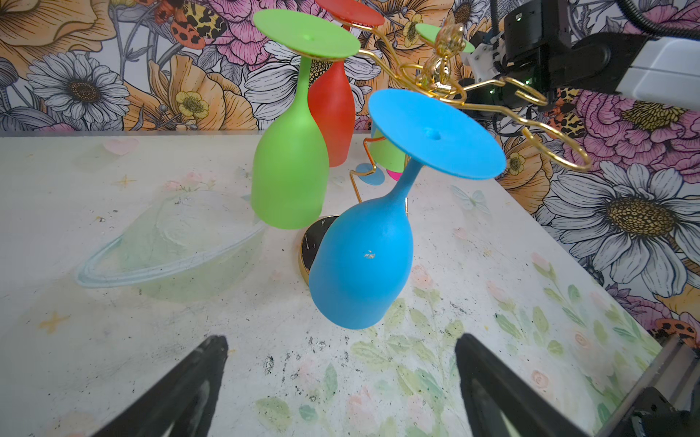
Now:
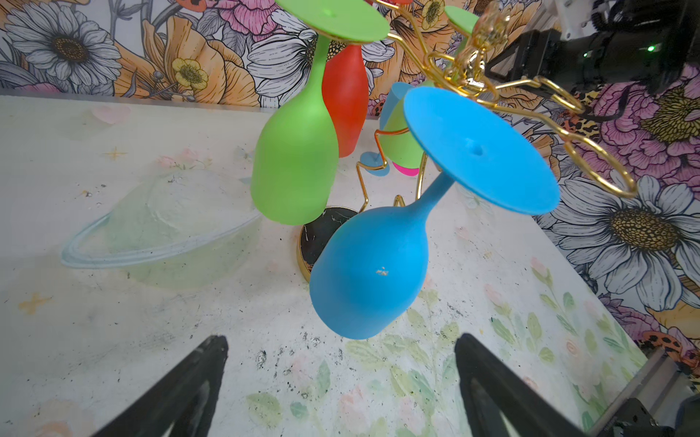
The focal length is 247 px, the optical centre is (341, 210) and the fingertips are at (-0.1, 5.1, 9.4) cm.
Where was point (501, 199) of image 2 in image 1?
[458, 170]
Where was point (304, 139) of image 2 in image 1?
[295, 149]
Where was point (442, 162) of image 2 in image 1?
[405, 147]
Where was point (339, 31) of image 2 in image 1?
[316, 51]
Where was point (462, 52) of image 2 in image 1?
[429, 60]
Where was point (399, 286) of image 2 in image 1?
[386, 269]
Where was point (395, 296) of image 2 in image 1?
[383, 279]
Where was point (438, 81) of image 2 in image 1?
[409, 86]
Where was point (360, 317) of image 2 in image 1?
[355, 303]
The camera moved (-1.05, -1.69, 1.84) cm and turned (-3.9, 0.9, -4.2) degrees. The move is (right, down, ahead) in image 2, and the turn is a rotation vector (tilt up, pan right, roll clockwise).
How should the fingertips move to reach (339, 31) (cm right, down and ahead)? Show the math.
In image 1: (316, 51)
Lens distortion: small, but non-square pixels can throw off triangulation
Depth ~ 13.0 cm
Right of the camera ~ -0.1 cm
Down from the camera ~ -8.8 cm
From the fingertips = (right, down, depth) - fingertips = (-0.1, -8.8, 13.0) - (-0.1, 5.1, 9.4) = (0.0, -13.9, 3.6) cm
If I closed now, would that point be between the fingertips? no
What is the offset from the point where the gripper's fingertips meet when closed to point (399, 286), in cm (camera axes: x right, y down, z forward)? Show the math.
In image 1: (386, 269)
Lens distortion: small
Without the rotation = (386, 269) rotated by (3.9, -0.9, 4.2) degrees = (378, 254)
Disparity in y = 254 - 286 = -32 px
Pixels from centre = 254 - 210 = 44 px
Depth = (focal length * move down - pixels from centre * move ahead) / disparity = (247 * (-1.69) - 44 * 1.84) / (-32) = (-417.43 - 80.96) / (-32) = -498.39 / (-32) = 15.6 cm
Right of the camera ~ 3.7 cm
Down from the camera ~ 4.5 cm
From the fingertips = (right, down, depth) - fingertips = (3.7, 4.5, 15.6) - (-0.1, 5.1, 9.4) = (3.8, -0.6, 6.2) cm
If I closed now, would that point be between the fingertips? no
